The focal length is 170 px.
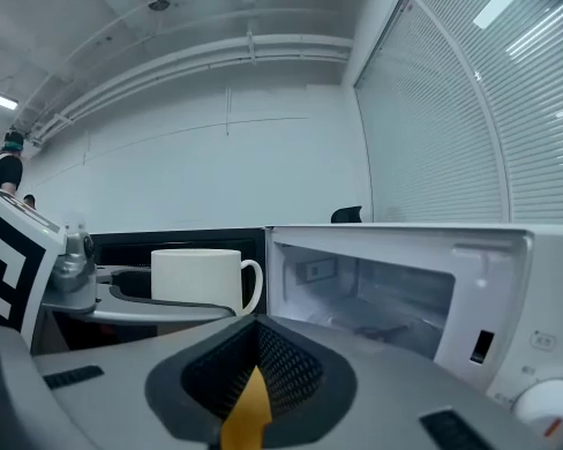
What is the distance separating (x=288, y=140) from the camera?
1.841 m

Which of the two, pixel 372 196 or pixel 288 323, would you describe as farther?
pixel 372 196

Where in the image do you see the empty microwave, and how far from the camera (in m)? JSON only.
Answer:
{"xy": [381, 290], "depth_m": 0.414}

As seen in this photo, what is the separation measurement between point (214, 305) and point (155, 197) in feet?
7.236

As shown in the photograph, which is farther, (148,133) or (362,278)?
(148,133)

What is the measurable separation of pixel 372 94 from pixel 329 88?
79.3 cm

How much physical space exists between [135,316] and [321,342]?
101 mm

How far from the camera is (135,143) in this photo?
68.01 inches

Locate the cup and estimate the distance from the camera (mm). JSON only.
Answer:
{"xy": [194, 275], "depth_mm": 112}

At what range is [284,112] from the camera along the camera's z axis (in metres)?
1.853

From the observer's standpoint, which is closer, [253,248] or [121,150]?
[253,248]

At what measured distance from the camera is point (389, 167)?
1288 mm

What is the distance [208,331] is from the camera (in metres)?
0.076

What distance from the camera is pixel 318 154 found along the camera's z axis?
183.9cm

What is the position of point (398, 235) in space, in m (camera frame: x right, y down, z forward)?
(0.097, 0.008, 0.134)

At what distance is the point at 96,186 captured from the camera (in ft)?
5.496

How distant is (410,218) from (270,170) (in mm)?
1346

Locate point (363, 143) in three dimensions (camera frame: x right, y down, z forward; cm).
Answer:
(82.0, -79.5, 159.5)

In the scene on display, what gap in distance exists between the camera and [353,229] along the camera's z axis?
175mm
